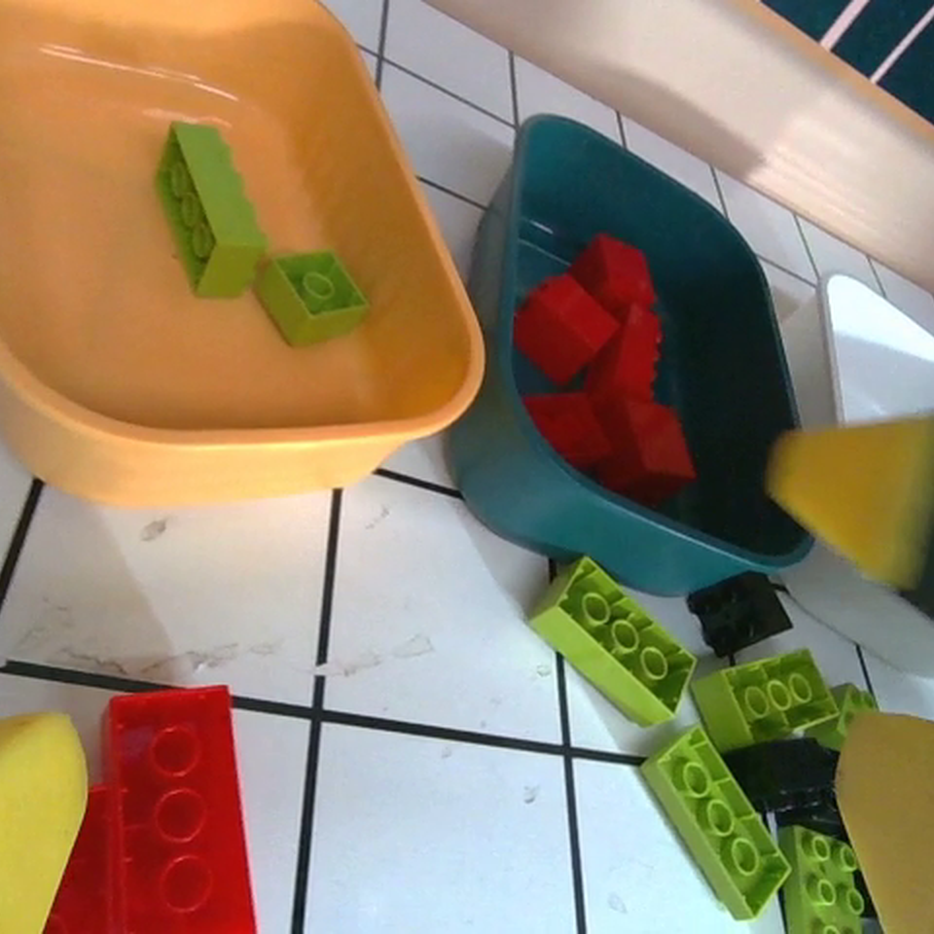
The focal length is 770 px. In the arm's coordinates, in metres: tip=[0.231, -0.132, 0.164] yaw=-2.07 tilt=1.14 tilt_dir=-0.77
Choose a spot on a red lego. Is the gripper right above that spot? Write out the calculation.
Red lego: pixel (176, 814)
Where the gripper would land: (183, 876)
Offset right in the image: about -0.005 m
Offset up in the image: about 0.015 m
Image right, in the arm's axes = (cos(yaw), sin(yaw)) = (cos(-2.07), sin(-2.07)) = (-0.479, -0.878)
Image up, in the arm's axes = (-sin(yaw), cos(yaw)) = (0.878, -0.479)
Move = offset right * image right + offset up * image up = -0.005 * (-0.479, -0.878) + 0.015 * (0.878, -0.479) = (0.016, -0.003) m
Goal = tip + move = (0.231, -0.132) + (0.016, -0.003) = (0.247, -0.135) m
Length of the move = sqrt(0.016^2 + (-0.003)^2) = 0.016 m
Lined up (within 0.02 m)? 0.016 < 0.02, so yes
